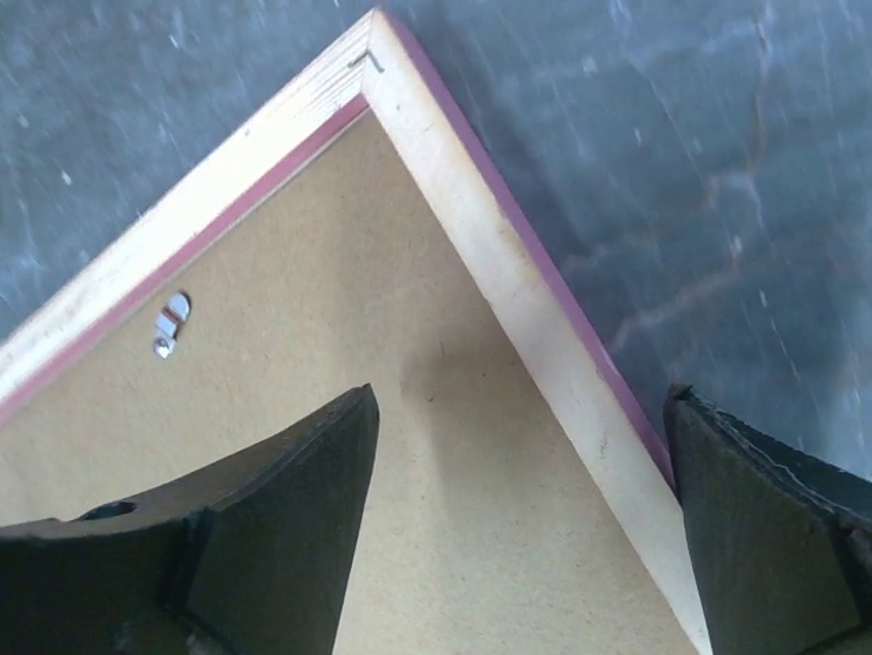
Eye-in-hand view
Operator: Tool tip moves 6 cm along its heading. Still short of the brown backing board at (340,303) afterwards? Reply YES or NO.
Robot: NO.
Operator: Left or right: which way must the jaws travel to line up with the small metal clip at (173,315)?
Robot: Left.
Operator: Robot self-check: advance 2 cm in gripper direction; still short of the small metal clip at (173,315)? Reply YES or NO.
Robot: YES.
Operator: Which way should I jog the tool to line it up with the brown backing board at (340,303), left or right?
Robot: Left.
